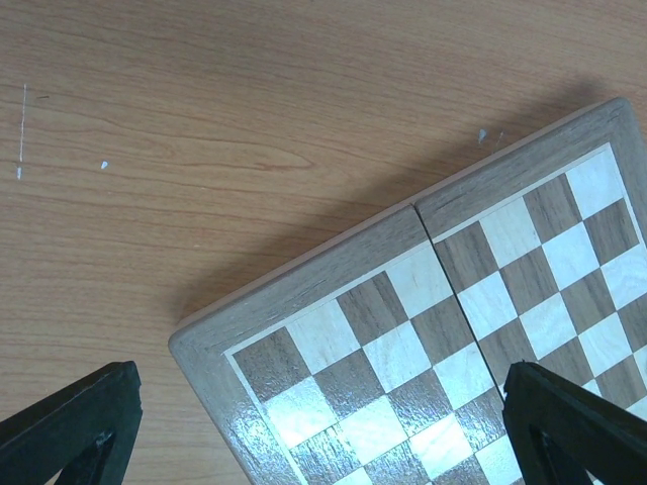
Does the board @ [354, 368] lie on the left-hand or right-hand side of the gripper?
right
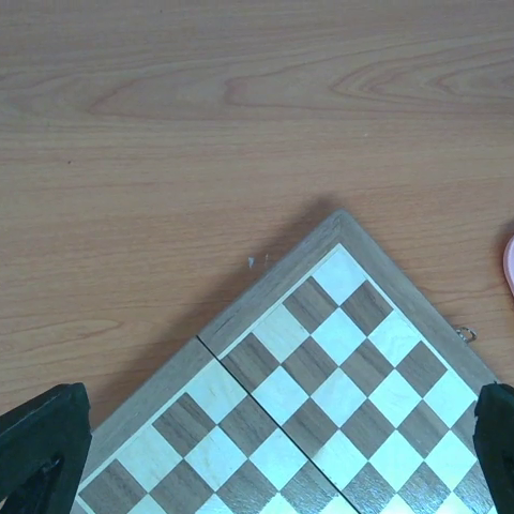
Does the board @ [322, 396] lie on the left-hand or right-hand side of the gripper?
right
